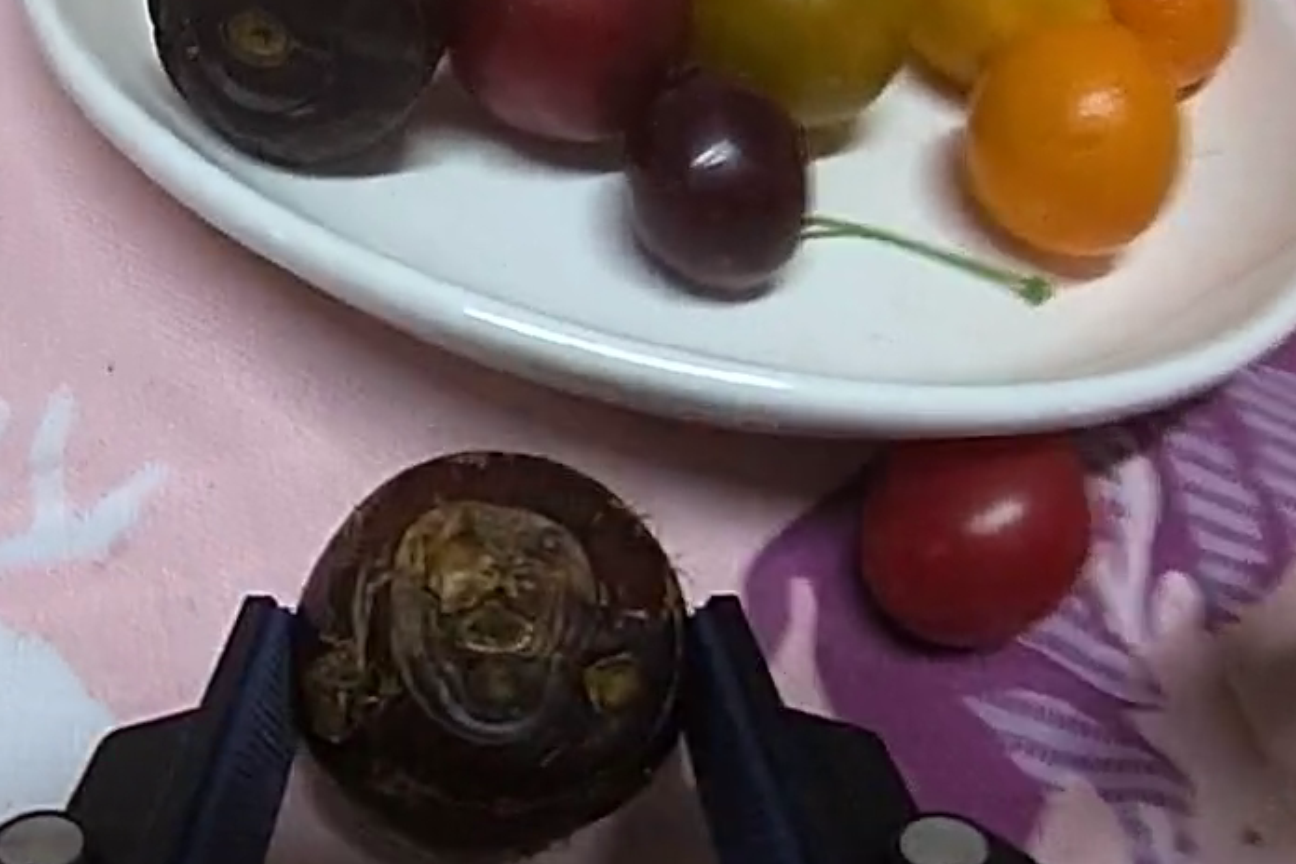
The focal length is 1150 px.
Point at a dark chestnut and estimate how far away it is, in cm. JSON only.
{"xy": [486, 622], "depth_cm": 10.7}
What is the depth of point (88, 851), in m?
0.077
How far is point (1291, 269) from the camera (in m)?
0.145
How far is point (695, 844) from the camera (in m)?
0.123
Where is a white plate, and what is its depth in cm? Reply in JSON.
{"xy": [498, 254], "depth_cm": 16.4}
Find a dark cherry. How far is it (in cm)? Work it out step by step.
Position in the image: (714, 161)
Edges: (673, 272), (761, 96)
Span in the image = √((761 − 673)² + (272 − 96)²) = 197 px
Actual span ≈ 2.8 cm
Distance = focal length × actual span ÷ span in the image = 1150 × 2.8 ÷ 197 = 16.3 cm
